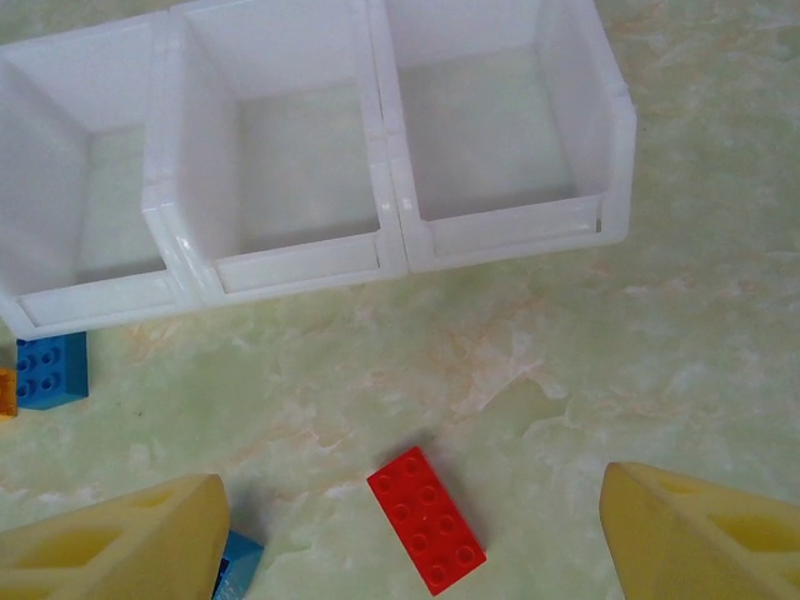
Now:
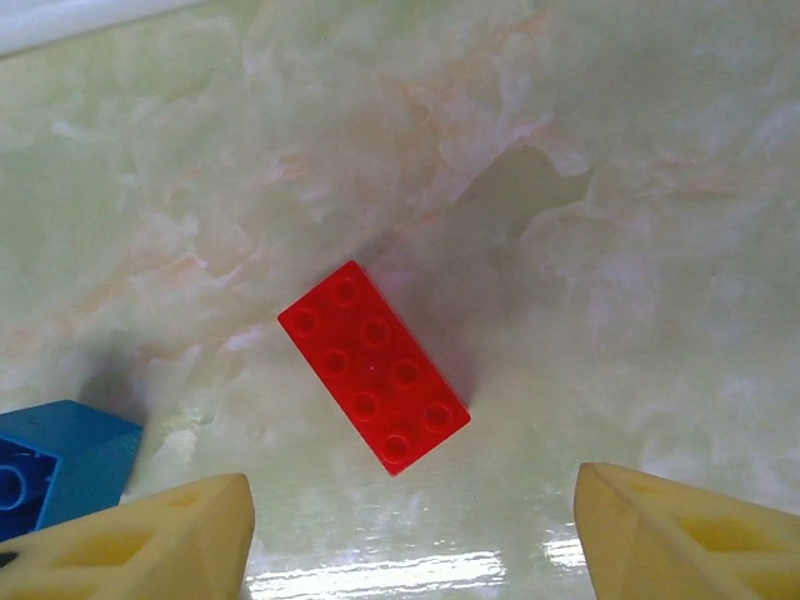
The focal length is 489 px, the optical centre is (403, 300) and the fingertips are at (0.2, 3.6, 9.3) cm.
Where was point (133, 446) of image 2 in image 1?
[256, 560]
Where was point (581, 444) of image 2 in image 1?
[564, 586]
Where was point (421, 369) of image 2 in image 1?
[456, 522]
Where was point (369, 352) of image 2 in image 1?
[423, 508]
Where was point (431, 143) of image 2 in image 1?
[468, 371]
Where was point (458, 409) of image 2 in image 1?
[478, 551]
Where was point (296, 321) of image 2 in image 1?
[379, 483]
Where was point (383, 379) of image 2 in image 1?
[431, 527]
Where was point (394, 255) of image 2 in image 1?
[440, 442]
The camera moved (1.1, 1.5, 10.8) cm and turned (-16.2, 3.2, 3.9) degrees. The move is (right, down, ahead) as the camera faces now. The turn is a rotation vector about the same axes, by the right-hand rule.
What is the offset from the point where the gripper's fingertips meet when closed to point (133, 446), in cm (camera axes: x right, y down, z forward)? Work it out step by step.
Match in image 1: (256, 560)
Lens distortion: small
Without the rotation = (256, 560) rotated by (16.2, -3.2, -3.9) degrees = (254, 414)
Shift in x = 254 - 133 = 121 px
Pixels from centre = 254 - 403 = -149 px
Depth = (focal length * move right - pixels from centre * move ahead) / shift = (489 * 1.1 - (-149) * 10.8) / 121 = (537.9 - (-1609.2)) / 121 = 2147.1 / 121 = 17.7 cm
Right of the camera ≈ -9.9 cm
Down from the camera ≈ 5.4 cm
Offset = (right, down, depth) - fingertips = (-9.9, 5.4, 17.7) - (0.2, 3.6, 9.3) = (-10.1, 1.8, 8.4) cm
Between the fingers? no
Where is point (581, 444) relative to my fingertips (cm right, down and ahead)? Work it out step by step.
Match in image 1: (564, 586)
Lens distortion: small
Without the rotation = (564, 586) rotated by (16.2, -3.2, -3.9) degrees = (531, 411)
Shift in x = 531 - 581 = -50 px
Pixels from centre = 531 - 403 = 128 px
Depth = (focal length * move right - pixels from centre * move ahead) / shift = (489 * 1.1 - 128 * 10.8) / (-50) = (537.9 - 1382.4) / (-50) = -844.5 / (-50) = 16.9 cm
Right of the camera = (x - centre x) * depth / focal length = (581 - 403) * 16.9 / 489 = 6.2 cm
Down from the camera = (y - centre y) * depth / focal length = (444 - 300) * 16.9 / 489 = 5.0 cm
Offset = (right, down, depth) - fingertips = (6.2, 5.0, 16.9) - (0.2, 3.6, 9.3) = (6.0, 1.4, 7.6) cm
Between the fingers? no
